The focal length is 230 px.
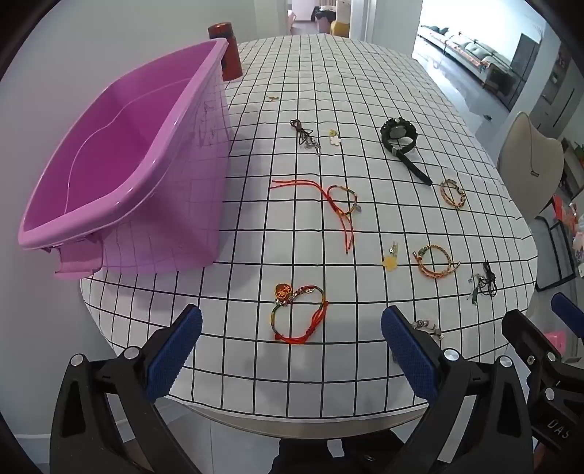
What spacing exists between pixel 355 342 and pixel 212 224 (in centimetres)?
22.0

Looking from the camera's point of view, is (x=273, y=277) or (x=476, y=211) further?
(x=476, y=211)

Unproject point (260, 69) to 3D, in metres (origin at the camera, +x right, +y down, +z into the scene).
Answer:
(-0.096, -0.517, 0.511)

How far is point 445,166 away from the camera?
0.336 meters

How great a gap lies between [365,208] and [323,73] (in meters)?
0.455

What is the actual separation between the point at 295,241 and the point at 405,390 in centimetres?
24.0

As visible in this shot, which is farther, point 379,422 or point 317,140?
point 317,140

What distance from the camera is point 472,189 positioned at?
1.033 ft

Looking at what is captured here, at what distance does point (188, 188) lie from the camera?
17.9 centimetres

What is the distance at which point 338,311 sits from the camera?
248 mm

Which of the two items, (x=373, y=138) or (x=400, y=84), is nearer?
(x=373, y=138)

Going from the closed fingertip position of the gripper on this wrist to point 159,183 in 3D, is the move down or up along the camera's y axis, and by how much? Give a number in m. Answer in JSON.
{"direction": "up", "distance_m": 0.070}

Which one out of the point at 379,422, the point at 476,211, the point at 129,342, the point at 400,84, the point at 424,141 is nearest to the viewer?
the point at 379,422

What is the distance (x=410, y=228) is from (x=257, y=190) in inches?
8.97

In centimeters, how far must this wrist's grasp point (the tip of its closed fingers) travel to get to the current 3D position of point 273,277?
14.0

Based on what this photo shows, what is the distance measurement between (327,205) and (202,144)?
18.3cm

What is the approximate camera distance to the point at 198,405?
203mm

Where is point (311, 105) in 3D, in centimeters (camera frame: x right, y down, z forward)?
(3.9, -29.5, 40.9)

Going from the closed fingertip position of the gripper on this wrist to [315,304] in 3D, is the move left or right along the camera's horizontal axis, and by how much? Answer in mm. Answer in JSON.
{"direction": "right", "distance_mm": 27}

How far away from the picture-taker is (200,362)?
0.746 feet

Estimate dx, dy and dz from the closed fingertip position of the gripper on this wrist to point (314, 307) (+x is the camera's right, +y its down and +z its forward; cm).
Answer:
(2.6, 3.9, 12.1)

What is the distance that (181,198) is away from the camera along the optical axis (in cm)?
16.5

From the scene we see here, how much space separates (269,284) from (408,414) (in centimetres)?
24.8

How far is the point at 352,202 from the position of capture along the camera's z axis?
30.7cm

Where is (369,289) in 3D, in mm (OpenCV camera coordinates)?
(93, 55, 257)

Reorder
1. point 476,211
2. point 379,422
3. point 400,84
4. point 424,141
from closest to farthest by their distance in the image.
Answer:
point 379,422, point 476,211, point 424,141, point 400,84

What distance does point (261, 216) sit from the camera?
303 millimetres
